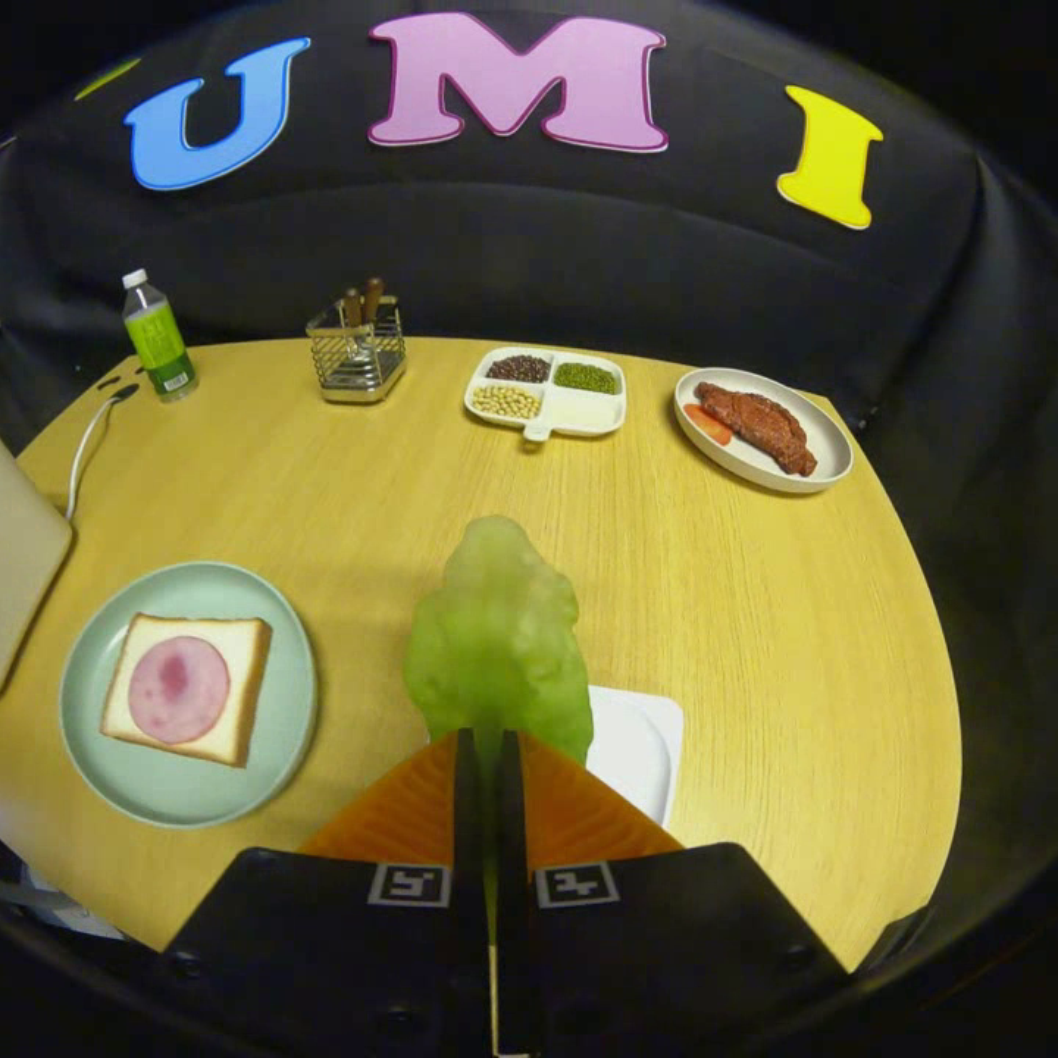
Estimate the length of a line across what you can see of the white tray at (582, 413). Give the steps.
True size ≈ 16.7 cm
Opposite edges: (467, 386), (627, 405)
Size in pixels = sqrt((627 - 467)^2 + (405 - 386)^2) = 161 px
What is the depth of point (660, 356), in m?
0.637
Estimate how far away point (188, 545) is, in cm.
35.2
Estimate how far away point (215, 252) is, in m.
0.511
